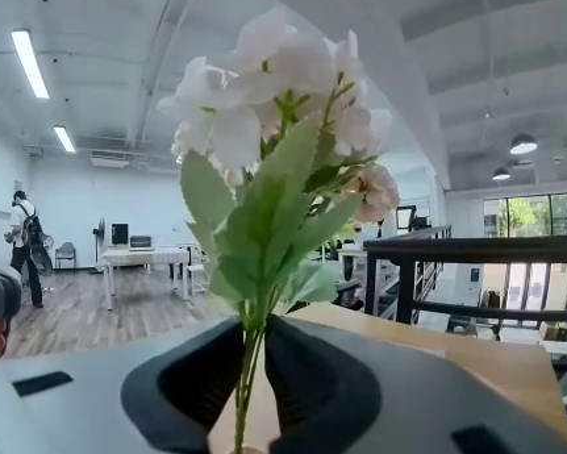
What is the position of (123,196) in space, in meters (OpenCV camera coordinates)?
(-4.058, -0.768, 4.070)

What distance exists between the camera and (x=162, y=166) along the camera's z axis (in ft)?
15.072

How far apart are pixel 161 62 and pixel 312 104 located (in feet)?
10.918

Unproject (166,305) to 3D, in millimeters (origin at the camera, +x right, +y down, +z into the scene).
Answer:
(-1616, 1132, 2400)

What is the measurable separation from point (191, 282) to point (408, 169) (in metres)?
5.374

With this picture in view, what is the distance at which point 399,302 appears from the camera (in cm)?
68.7

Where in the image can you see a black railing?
[518,249]

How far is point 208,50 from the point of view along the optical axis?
6.706ft

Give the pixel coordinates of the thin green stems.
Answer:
(245,402)

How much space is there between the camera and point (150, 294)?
2.749m

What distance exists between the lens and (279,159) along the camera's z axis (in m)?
0.075

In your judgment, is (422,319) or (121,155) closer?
(422,319)

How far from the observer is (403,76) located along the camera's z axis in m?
1.374

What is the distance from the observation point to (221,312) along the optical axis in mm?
2374

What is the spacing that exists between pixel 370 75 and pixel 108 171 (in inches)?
224.63

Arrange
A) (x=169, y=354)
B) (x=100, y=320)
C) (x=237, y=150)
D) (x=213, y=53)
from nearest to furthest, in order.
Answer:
(x=169, y=354) < (x=237, y=150) < (x=100, y=320) < (x=213, y=53)

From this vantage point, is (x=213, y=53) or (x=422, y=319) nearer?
(x=422, y=319)

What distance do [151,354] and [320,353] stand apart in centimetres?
6.6

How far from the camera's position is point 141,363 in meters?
0.057
